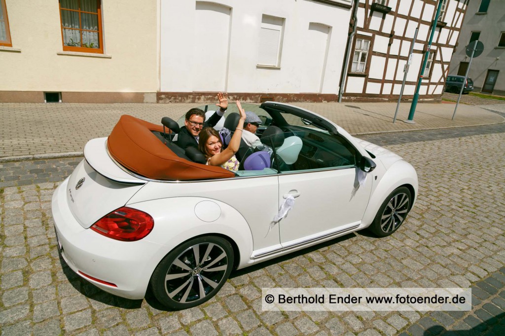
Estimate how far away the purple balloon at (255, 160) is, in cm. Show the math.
Endpoints: (243, 162), (270, 162)
Real size ≈ 25.6 cm
Apparent size = 270 - 243 = 27 px
Focal length ≈ 330 px
Distance = focal length · real size / apparent size = 330 · 25.6 / 27 = 312.9 cm
